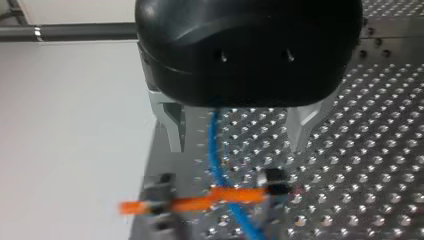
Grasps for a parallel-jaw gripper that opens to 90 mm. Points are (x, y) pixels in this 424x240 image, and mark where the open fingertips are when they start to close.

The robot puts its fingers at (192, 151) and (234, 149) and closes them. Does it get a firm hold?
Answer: Yes

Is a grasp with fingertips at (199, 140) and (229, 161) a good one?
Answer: No

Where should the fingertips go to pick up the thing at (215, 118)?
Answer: [[198, 144], [227, 143]]

